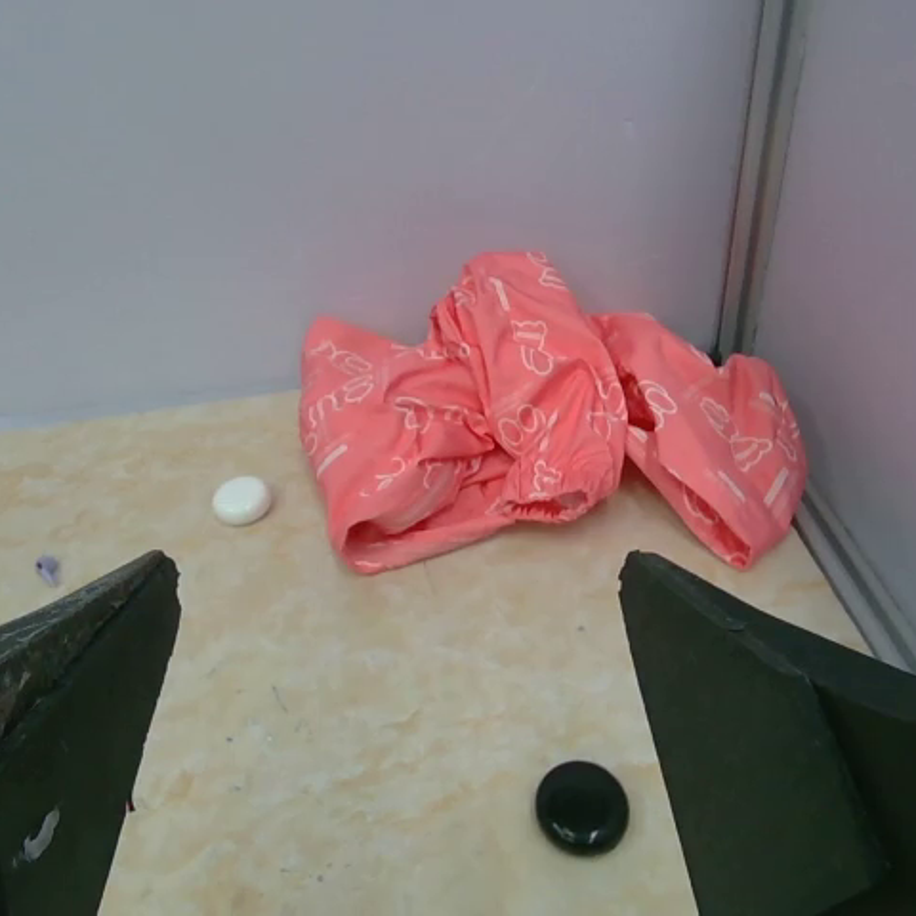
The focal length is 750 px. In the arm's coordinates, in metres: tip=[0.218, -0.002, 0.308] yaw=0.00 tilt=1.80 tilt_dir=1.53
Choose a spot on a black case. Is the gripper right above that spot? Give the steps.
Black case: pixel (582, 808)
Going straight down, the gripper lands: below the picture
Error right in the picture ≈ 0.054 m
Error up in the picture ≈ 0.095 m
Picture right, in the arm's axes = (cos(yaw), sin(yaw)) = (cos(0.00), sin(0.00)) = (1.000, 0.000)
Picture up, in the arm's axes = (-sin(yaw), cos(yaw)) = (0.000, 1.000)
Move = error right * picture right + error up * picture up = 0.054 * (1.000, 0.000) + 0.095 * (0.000, 1.000) = (0.054, 0.095) m
Target = tip + move = (0.218, -0.002) + (0.054, 0.095) = (0.272, 0.093) m
Distance to move = sqrt(0.054^2 + 0.095^2) = 0.109 m
Lined up (within 0.02 m)? 0.109 >= 0.02, so no
